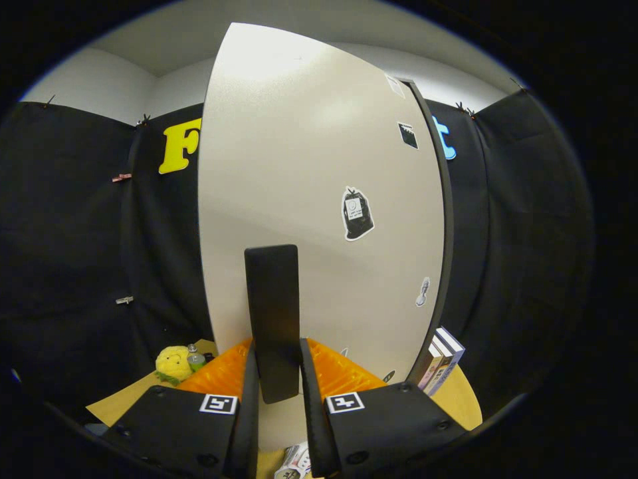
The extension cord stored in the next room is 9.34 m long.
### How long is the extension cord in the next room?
The extension cord in the next room is 9.34 m long.

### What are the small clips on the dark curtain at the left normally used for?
Holding fabric or papers together

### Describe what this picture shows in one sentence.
A gripper with orange and black fingers is at the black handle of a pale, sticker-covered door-like panel, with black curtains and a few small items behind it.

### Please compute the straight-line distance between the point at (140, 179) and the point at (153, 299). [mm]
681 mm.

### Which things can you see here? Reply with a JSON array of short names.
["pale panel with stickers", "black handle", "gripper fingers", "black curtains", "yellow letter", "blue letter", "yellow toy", "books", "clips"]

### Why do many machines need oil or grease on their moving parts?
Oil or grease reduces friction and wear between parts that rub together.

